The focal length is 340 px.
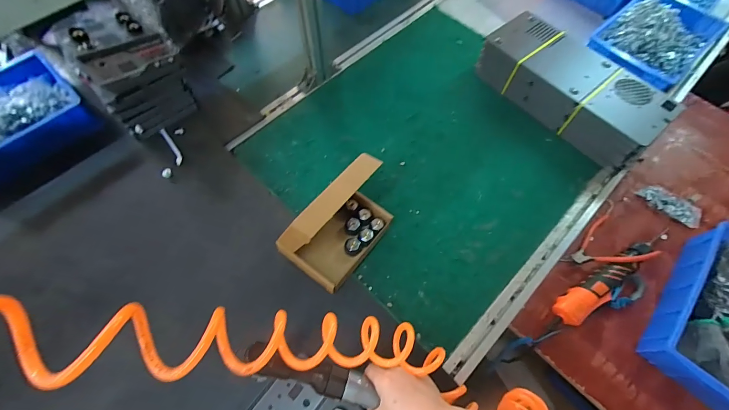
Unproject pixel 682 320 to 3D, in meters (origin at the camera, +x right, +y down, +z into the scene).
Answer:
(0.497, 0.180, 0.527)

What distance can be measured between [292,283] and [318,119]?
35.2 centimetres

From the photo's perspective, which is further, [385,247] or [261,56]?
[261,56]

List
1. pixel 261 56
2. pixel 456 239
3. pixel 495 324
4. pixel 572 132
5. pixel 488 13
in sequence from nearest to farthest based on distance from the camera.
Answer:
1. pixel 495 324
2. pixel 456 239
3. pixel 572 132
4. pixel 261 56
5. pixel 488 13

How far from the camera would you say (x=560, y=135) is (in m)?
0.73

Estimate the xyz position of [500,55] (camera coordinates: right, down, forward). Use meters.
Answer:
(0.301, -0.330, 0.744)

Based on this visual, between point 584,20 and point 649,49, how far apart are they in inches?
8.42

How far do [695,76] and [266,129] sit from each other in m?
1.04

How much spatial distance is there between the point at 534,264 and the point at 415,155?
31.3 centimetres

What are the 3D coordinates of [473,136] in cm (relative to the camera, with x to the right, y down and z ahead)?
(23.7, -15.1, 73.6)

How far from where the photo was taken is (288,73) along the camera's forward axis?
2.682 feet

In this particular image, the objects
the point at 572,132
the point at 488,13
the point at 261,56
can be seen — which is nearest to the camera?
the point at 572,132

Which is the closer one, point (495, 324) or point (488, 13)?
point (495, 324)

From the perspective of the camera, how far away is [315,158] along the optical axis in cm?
70.8

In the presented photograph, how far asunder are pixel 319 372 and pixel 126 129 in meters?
0.61

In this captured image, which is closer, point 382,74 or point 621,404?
point 621,404

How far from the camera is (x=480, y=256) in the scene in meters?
0.63

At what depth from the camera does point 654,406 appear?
0.54 m

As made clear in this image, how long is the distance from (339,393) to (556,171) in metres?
0.60

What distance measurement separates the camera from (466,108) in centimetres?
76.5

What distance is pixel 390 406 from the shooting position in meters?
0.39

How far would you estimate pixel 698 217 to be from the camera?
66.9 centimetres

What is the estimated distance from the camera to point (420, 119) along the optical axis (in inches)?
29.59
